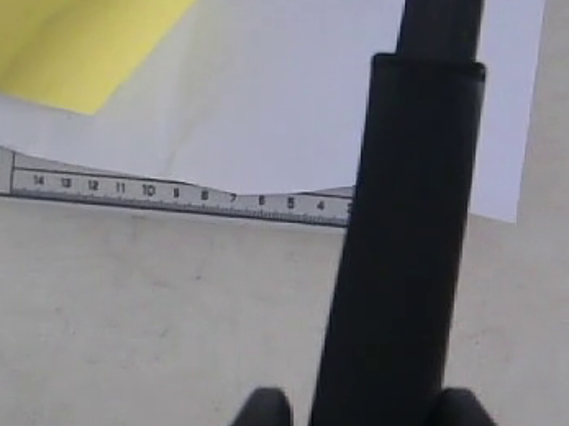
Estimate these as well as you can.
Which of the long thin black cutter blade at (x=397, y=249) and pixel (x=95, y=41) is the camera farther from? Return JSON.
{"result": "pixel (x=95, y=41)"}

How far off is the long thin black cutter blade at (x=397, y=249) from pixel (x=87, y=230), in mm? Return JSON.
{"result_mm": 233}

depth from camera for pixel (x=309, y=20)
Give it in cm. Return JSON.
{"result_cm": 27.1}

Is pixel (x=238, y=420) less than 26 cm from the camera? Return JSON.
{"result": true}

